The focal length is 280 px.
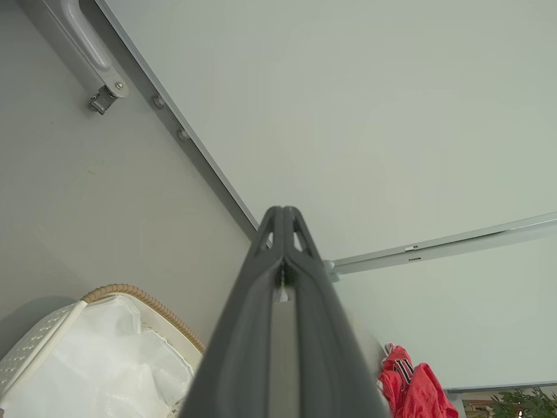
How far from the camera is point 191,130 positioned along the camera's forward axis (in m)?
0.768

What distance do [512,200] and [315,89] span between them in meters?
0.602

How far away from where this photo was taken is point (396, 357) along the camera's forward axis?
2.132 feet

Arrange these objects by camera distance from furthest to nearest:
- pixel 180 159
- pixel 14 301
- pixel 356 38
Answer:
pixel 180 159 > pixel 356 38 > pixel 14 301

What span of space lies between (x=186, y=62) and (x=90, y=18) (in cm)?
26.1

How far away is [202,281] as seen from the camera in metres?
0.740

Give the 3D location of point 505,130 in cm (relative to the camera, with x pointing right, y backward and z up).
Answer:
(52.1, -63.6, 18.0)

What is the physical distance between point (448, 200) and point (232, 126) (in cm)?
61.7

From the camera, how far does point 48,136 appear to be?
0.505 metres

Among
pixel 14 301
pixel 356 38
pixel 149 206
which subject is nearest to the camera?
pixel 14 301

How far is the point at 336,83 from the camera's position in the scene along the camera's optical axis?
64.6 cm

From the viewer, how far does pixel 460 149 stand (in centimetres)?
68.2

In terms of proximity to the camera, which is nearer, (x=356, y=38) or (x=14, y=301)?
(x=14, y=301)

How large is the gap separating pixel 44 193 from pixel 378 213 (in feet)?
2.592

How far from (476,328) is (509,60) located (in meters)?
0.971

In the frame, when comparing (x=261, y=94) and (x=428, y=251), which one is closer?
(x=261, y=94)

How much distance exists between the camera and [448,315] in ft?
3.413

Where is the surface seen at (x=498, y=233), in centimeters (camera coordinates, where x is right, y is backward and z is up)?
(64.7, -80.9, -7.0)

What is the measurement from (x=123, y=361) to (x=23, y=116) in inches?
18.02

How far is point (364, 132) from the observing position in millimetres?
700

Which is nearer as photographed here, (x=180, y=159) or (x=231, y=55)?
(x=231, y=55)

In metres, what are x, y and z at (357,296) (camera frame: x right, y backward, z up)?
(0.301, -1.060, -0.333)

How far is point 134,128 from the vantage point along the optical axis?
0.699 m
